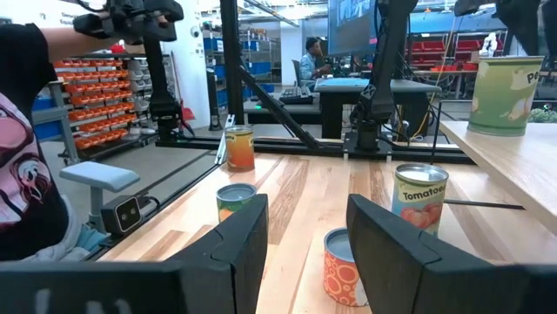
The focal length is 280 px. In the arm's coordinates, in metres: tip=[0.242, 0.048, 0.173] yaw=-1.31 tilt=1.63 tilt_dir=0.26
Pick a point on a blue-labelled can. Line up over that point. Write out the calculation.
Blue-labelled can: at (420, 179)
Where the gripper would land: below the picture
Offset right in the picture ≈ 0.168 m
Offset up in the picture ≈ 0.245 m
Picture right, in the arm's axes = (cos(yaw), sin(yaw)) = (cos(-1.31), sin(-1.31)) = (0.258, -0.966)
Picture up, in the arm's axes = (-sin(yaw), cos(yaw)) = (0.966, 0.258)
Move = offset right × picture right + offset up × picture up = 0.168 × (0.258, -0.966) + 0.245 × (0.966, 0.258) = (0.280, -0.099) m
Goal = tip + move = (0.242, 0.048) + (0.280, -0.099) = (0.522, -0.051) m
Length of the move = √(0.280² + (-0.099)²) = 0.297 m
Already lined up (within 0.02 m)? 0.297 ≥ 0.02, so no
